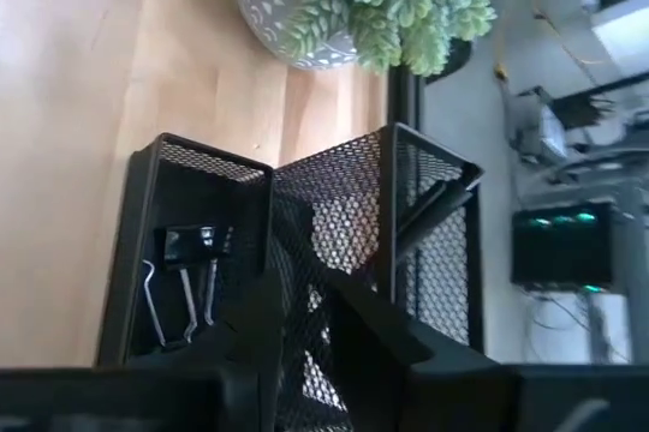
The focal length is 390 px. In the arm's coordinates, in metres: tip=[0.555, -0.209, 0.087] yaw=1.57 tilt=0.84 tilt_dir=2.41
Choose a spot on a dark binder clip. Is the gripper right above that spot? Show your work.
Dark binder clip: pixel (186, 246)
Going straight down, the gripper lands at: (191, 292)
Error right in the picture ≈ -0.004 m
Error up in the picture ≈ 0.020 m
Picture right, in the arm's axes = (cos(yaw), sin(yaw)) = (cos(1.57), sin(1.57)) = (0.001, 1.000)
Picture up, in the arm's axes = (-sin(yaw), cos(yaw)) = (-1.000, 0.001)
Move = error right × picture right + error up × picture up = -0.004 × (0.001, 1.000) + 0.020 × (-1.000, 0.001) = (-0.020, -0.004) m
Target = tip + move = (0.555, -0.209) + (-0.020, -0.004) = (0.535, -0.213) m
Length of the move = √((-0.020)² + (-0.004)²) = 0.02040 m
Lined up (within 0.02 m)? 0.02040 ≥ 0.02, so no
